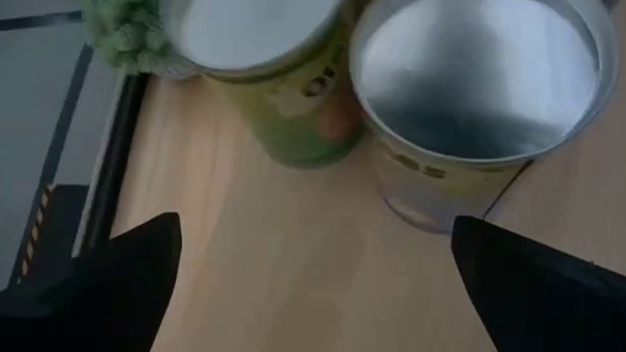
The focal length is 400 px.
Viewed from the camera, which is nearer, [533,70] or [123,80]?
[533,70]

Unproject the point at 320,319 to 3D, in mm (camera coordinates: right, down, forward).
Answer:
(3, 66, 187)

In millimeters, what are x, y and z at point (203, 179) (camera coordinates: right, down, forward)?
(-110, 3, 392)

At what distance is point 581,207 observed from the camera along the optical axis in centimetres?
18.0

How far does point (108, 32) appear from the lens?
1.135ft

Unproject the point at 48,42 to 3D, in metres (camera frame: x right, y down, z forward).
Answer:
(-1.213, -0.612, 1.731)

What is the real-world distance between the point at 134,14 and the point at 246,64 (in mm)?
268

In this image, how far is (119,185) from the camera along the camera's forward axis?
405 mm

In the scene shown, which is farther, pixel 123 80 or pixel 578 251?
pixel 123 80

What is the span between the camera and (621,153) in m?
0.184

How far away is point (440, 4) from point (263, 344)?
0.160 metres

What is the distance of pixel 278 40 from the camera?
127 mm

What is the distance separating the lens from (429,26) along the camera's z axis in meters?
0.122

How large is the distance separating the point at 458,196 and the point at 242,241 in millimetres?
113

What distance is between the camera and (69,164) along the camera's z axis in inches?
58.25

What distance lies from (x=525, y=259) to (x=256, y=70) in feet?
0.305

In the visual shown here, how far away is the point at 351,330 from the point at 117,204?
12.32 inches

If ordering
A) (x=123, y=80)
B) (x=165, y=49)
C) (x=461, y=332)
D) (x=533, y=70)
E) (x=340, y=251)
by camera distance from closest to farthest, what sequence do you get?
(x=533, y=70) < (x=461, y=332) < (x=340, y=251) < (x=165, y=49) < (x=123, y=80)

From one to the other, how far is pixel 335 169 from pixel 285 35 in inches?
3.70

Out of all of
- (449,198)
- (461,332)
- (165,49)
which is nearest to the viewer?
(449,198)

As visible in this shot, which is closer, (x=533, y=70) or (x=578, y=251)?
(x=533, y=70)

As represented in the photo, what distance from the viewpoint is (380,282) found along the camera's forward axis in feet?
0.611

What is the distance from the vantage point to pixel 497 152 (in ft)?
0.363
